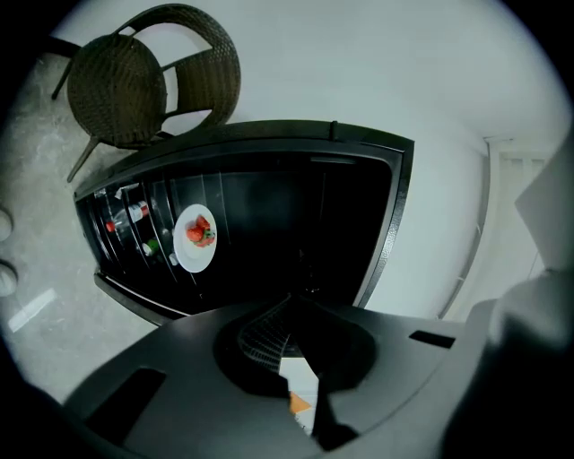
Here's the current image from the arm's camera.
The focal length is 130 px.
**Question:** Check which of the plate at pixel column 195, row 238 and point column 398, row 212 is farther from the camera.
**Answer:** The plate at pixel column 195, row 238 is deeper.

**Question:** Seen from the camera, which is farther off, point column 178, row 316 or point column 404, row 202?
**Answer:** Point column 178, row 316 is further away.

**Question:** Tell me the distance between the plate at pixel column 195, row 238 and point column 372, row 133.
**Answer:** Looks like 0.345 metres.

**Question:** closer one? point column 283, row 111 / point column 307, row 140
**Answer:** Point column 307, row 140 is closer to the camera.

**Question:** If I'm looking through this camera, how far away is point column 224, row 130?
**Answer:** About 0.124 metres.

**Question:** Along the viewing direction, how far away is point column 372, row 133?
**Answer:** About 0.120 metres from the camera.

